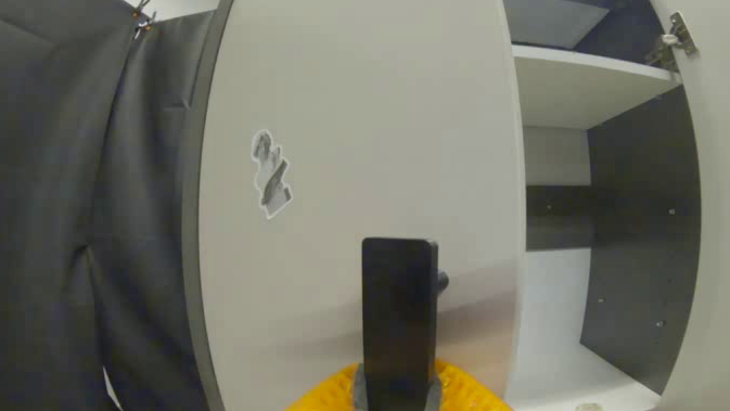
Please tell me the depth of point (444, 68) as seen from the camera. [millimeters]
Estimated at 179 millimeters.

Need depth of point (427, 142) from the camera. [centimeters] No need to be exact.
Roughly 18 centimeters.

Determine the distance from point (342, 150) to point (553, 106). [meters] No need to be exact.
0.37 meters

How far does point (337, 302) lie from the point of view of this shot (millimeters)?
The depth is 209 millimeters.

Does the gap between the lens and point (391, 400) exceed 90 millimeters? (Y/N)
Y

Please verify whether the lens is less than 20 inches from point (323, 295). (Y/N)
Y

